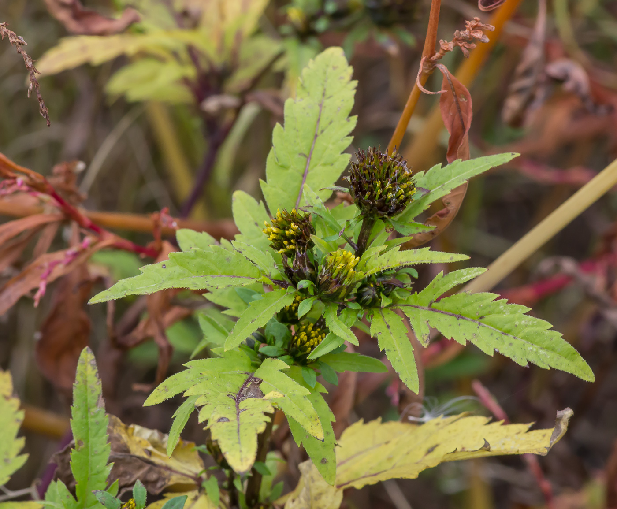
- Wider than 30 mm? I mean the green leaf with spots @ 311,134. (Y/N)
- N
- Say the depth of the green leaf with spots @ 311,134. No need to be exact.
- 198 mm
